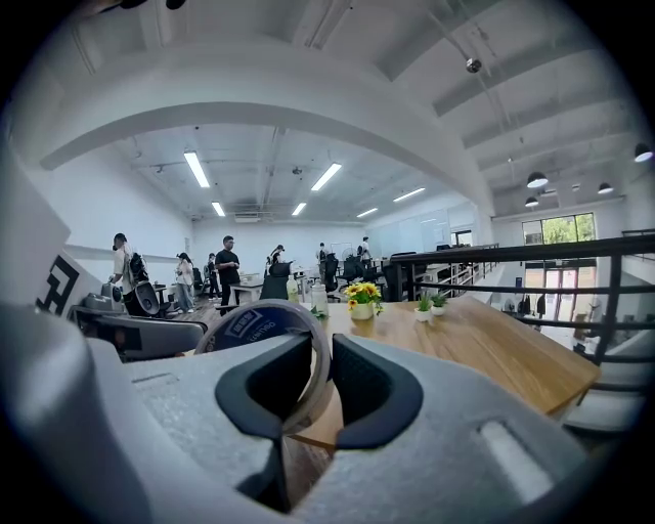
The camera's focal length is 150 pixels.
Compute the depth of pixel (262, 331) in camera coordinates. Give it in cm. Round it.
12 cm
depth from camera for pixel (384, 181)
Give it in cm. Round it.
456 cm
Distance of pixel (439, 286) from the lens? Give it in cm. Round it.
95 cm
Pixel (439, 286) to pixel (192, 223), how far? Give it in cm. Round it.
717 cm
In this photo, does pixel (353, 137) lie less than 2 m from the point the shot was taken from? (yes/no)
yes
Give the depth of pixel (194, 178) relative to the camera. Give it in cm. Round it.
295 cm
